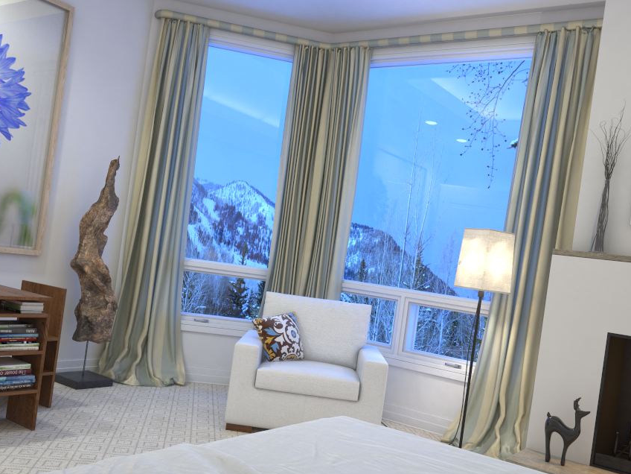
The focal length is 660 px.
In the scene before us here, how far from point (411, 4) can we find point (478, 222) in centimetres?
135

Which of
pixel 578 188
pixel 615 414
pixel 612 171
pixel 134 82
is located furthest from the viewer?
pixel 134 82

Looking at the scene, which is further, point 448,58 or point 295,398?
point 448,58

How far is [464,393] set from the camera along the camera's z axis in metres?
3.81

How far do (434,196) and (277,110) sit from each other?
1.29m

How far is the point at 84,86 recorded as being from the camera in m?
4.04

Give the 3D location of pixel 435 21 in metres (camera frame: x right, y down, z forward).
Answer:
(0.75, -1.34, 4.15)

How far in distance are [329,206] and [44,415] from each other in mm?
2180

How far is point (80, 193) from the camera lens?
13.4 ft

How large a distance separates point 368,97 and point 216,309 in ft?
5.82

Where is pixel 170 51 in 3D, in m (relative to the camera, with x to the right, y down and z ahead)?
(-0.95, -1.21, 4.37)

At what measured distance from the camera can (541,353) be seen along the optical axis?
3112 millimetres

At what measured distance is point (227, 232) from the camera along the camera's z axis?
180 inches

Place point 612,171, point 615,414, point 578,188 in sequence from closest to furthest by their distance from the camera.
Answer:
1. point 612,171
2. point 615,414
3. point 578,188

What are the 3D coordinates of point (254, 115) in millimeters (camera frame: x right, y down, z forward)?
(-420, -836, 4605)

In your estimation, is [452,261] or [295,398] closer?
[295,398]

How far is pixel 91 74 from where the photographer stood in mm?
4076

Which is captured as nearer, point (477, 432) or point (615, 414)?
point (615, 414)

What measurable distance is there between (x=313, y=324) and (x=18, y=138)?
76.8 inches

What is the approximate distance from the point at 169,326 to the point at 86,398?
83 centimetres

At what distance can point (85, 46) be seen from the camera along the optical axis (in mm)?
4026

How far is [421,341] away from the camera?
4.02 metres

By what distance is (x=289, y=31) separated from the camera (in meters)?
4.58
